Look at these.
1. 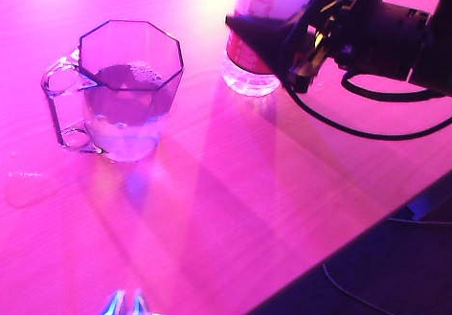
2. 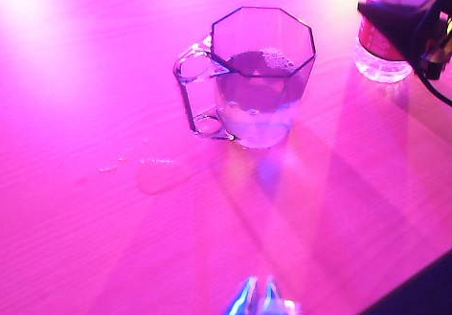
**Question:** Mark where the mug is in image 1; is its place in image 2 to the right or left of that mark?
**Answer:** right

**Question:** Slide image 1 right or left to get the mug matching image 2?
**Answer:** right

